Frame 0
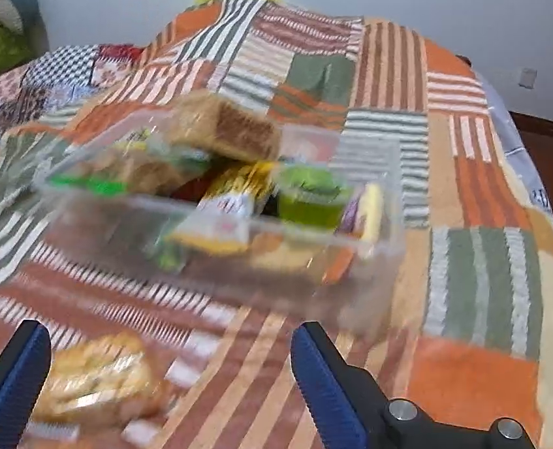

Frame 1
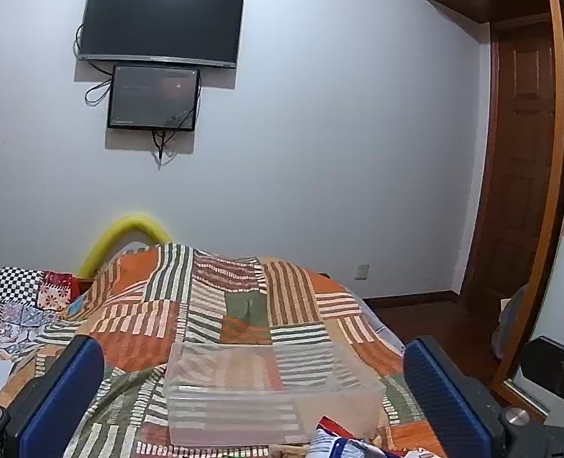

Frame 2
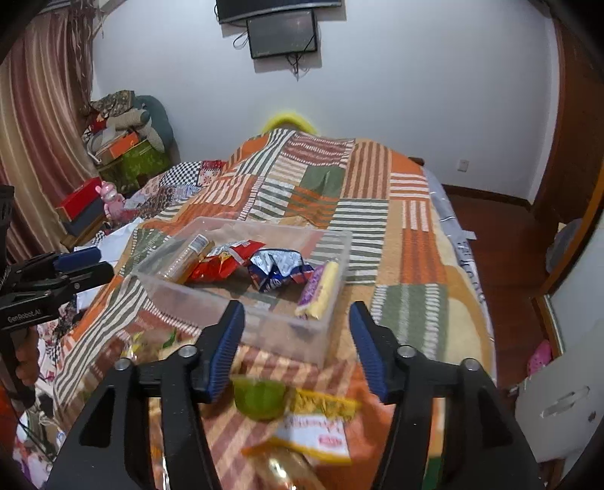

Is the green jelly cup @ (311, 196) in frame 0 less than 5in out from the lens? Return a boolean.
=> False
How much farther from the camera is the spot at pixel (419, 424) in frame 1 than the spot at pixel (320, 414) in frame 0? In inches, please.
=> 12.6in.
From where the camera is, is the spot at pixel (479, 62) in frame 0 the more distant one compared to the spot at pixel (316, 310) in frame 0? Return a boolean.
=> True
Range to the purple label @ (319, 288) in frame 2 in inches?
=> 10.4in.
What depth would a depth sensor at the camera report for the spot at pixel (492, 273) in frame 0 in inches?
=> 11.0in.
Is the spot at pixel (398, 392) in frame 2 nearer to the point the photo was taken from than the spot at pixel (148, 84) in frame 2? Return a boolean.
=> True
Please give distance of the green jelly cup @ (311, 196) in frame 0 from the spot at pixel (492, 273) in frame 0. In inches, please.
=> 6.3in.
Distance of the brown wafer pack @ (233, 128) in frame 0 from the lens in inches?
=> 10.8in.
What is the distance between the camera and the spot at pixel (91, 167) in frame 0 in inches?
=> 10.4in.
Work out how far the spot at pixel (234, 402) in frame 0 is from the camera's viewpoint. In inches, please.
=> 8.6in.
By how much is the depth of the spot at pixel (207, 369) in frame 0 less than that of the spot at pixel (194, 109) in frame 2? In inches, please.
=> 43.5in.
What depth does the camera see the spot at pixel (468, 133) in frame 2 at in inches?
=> 44.3in.
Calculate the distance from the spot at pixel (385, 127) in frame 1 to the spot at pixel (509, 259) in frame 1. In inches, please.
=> 44.3in.
